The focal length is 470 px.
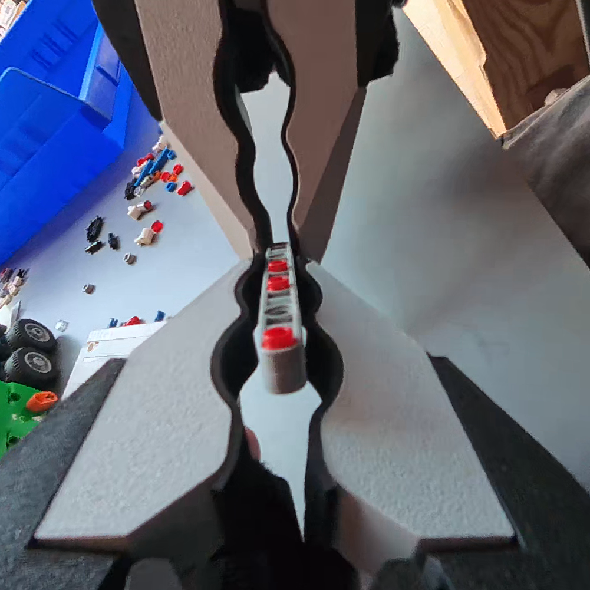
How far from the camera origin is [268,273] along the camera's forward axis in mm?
123

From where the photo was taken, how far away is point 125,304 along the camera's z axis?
299 mm

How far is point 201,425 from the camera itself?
0.08 metres

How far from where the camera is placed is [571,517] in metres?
0.07

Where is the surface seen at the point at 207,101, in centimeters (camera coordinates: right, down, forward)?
(-2.6, -5.7, 14.3)

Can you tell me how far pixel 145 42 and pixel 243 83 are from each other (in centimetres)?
4.0

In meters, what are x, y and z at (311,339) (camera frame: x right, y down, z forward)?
(0.003, 0.011, 0.110)

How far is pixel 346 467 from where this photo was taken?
0.07 meters

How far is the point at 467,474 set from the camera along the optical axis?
0.237 ft

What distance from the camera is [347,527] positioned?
0.07 metres

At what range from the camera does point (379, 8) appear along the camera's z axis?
0.439ft

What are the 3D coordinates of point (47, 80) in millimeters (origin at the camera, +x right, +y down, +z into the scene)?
(-286, -244, 550)

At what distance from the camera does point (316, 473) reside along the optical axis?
72 mm
